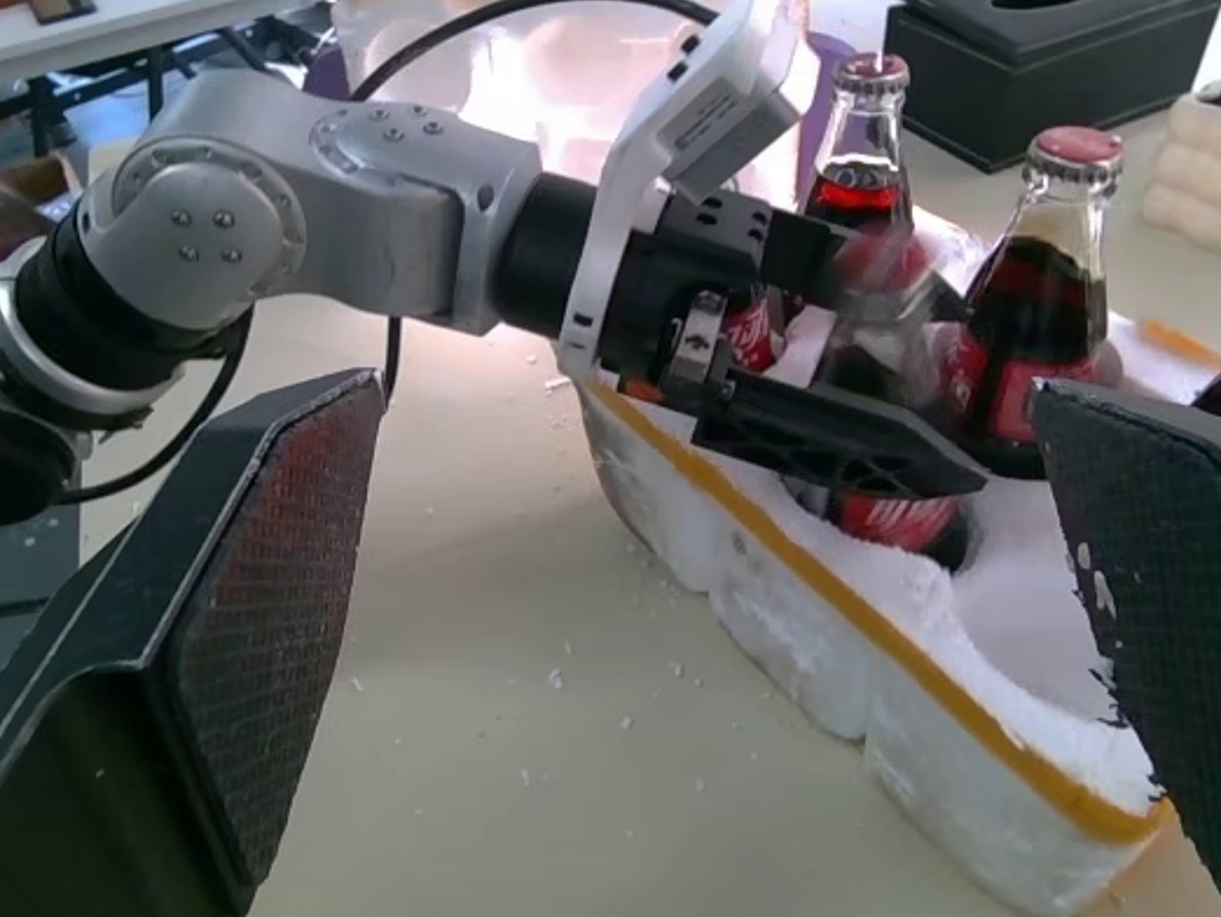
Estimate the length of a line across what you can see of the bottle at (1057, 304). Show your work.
Real size ≈ 4.4 cm
Endpoints: (981, 271), (1105, 326)
Size in pixels = sqrt((1105 - 981)^2 + (326 - 271)^2) = 136 px
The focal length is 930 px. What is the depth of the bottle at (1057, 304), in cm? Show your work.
Depth = focal length * real size / size in pixels = 930 * 4.4 / 136 = 30.1 cm
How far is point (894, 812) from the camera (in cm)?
31.4
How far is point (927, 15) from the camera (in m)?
0.657
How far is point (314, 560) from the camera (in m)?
0.079
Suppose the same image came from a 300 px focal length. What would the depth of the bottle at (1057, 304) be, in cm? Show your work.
Depth = focal length * real size / size in pixels = 300 * 4.4 / 136 = 9.7 cm
